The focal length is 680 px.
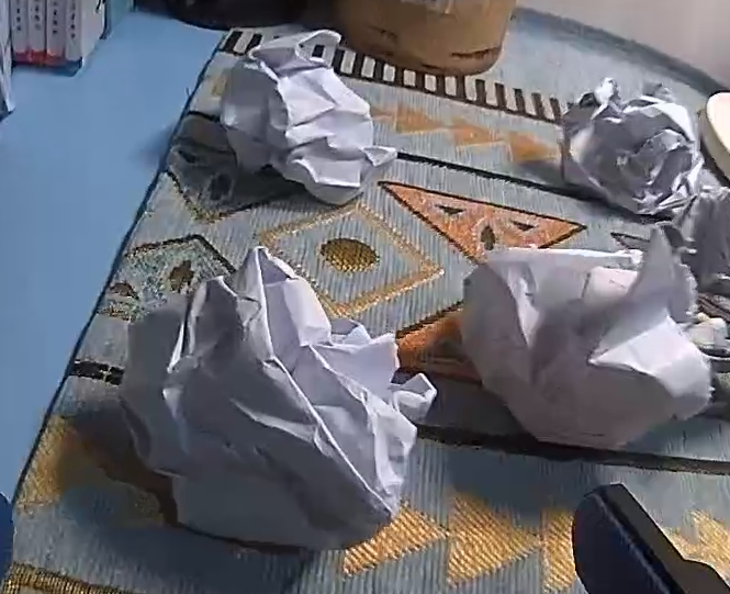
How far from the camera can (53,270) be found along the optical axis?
19.2 cm

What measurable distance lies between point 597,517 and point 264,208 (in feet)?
0.533

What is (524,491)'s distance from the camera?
0.177 m

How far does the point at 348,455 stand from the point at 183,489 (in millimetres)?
39

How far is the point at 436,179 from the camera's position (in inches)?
10.49

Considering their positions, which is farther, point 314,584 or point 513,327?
point 513,327

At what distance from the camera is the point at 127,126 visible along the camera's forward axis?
0.251 metres

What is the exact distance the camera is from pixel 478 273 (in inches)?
7.15

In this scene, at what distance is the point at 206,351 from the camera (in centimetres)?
13.2

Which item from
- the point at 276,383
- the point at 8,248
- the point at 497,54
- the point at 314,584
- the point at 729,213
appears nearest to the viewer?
the point at 276,383

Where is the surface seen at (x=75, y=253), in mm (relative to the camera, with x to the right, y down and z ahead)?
(-91, -14, 199)

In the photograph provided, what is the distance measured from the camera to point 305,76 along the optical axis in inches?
8.82

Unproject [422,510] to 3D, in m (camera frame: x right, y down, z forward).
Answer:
(0.015, 0.054, 0.166)

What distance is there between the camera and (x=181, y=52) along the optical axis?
0.978 feet

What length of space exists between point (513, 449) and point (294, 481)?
78 millimetres

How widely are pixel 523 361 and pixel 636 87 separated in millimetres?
290

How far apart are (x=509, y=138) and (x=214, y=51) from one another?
146 millimetres

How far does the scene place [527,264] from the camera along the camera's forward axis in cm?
17.4

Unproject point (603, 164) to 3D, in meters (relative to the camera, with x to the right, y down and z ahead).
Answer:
(0.102, -0.055, 0.271)

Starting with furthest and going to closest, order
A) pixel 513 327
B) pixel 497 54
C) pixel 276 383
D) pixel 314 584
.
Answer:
pixel 497 54 → pixel 513 327 → pixel 314 584 → pixel 276 383

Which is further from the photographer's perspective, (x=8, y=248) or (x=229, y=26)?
(x=229, y=26)

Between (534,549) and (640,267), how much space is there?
76mm

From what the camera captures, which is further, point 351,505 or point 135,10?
point 135,10
